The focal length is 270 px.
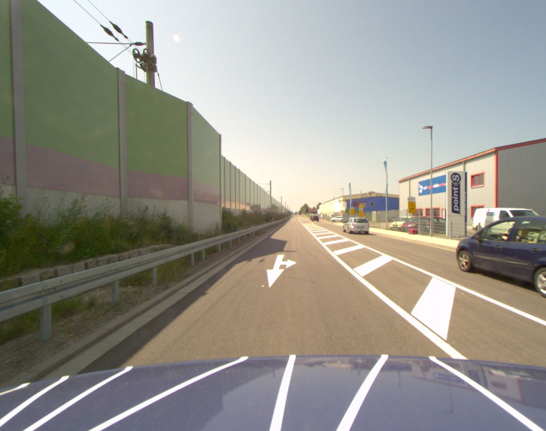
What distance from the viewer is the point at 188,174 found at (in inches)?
506

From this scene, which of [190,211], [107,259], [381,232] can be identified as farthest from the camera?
[381,232]

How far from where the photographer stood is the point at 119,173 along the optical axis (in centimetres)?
1014

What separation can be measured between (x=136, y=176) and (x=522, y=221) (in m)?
20.3

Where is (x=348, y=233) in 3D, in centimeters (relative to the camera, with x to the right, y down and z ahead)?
(707, 168, 2462)

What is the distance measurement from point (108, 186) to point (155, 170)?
2163 mm

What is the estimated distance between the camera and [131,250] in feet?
27.9

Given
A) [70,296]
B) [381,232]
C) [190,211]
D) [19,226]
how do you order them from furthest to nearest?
1. [381,232]
2. [190,211]
3. [19,226]
4. [70,296]

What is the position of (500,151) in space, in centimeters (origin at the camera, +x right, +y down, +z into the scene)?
(2017, -568, 2267)

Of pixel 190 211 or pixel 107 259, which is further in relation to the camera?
pixel 190 211

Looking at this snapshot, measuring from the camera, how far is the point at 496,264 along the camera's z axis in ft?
19.5

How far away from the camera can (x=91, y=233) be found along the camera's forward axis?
7743 millimetres

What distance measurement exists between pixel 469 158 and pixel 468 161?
0.53m

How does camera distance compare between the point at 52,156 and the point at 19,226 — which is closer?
the point at 19,226

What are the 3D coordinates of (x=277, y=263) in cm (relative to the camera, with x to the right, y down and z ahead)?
(19, 170, 958)

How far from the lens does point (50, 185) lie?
740 cm

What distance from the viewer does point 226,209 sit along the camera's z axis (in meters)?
24.9

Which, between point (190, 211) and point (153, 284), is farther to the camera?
point (190, 211)

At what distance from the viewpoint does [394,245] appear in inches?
579

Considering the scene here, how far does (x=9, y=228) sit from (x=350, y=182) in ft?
159

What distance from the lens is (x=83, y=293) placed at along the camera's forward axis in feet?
13.8

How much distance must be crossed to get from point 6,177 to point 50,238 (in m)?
1.60

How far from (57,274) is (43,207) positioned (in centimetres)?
226
